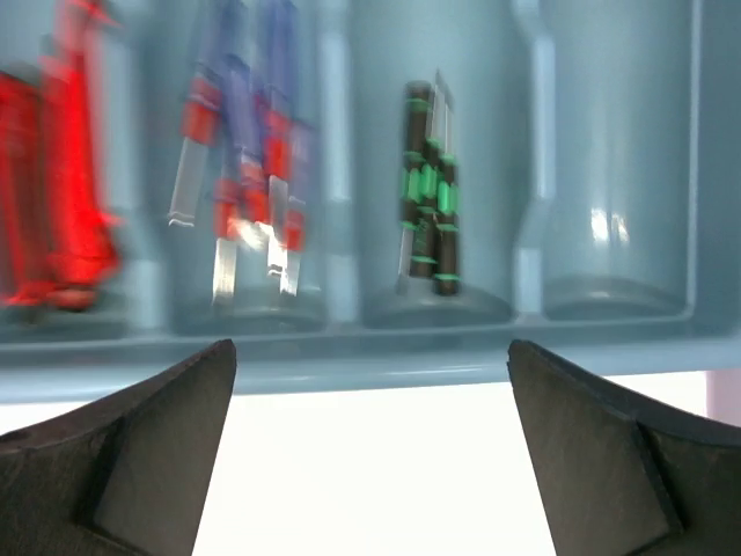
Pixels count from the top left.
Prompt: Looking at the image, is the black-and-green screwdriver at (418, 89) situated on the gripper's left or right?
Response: Right

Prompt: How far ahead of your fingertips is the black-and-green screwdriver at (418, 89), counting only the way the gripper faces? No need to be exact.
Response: 24 cm

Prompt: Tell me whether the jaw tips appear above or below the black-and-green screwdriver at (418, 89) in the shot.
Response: Below

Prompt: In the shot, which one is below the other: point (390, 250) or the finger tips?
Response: The finger tips

